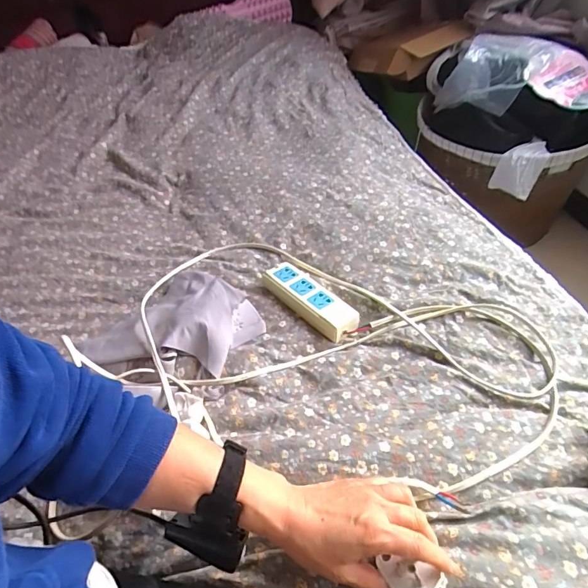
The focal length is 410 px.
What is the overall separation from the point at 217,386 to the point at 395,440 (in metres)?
0.244

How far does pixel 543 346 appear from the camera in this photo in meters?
0.555

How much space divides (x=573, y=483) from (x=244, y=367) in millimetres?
409

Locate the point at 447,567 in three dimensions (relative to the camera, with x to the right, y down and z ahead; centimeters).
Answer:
(12.6, 22.6, 33.1)

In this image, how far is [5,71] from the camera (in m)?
1.558

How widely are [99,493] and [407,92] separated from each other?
1486 mm

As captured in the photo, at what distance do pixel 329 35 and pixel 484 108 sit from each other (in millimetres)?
802

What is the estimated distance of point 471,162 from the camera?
116.9cm

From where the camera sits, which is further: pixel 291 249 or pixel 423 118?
pixel 423 118

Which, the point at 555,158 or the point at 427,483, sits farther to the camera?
the point at 555,158

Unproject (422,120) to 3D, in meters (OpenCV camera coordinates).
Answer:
(0.406, -0.546, 1.298)

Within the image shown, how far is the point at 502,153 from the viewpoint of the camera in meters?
1.111

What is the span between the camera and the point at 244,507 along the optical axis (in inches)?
13.09

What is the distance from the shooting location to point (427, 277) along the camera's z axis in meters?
0.655

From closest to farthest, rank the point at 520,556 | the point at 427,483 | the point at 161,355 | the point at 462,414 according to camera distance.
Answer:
the point at 520,556, the point at 427,483, the point at 462,414, the point at 161,355

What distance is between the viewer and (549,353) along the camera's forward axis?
0.546 m

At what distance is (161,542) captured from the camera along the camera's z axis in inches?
17.23

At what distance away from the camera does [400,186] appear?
0.861 m

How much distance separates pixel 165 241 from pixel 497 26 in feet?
3.830

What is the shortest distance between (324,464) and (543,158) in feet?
3.455

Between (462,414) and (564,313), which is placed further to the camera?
(564,313)

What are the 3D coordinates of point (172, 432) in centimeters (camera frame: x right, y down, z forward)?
(-9.9, 11.3, 33.9)

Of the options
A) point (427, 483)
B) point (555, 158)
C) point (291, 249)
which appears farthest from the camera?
point (555, 158)
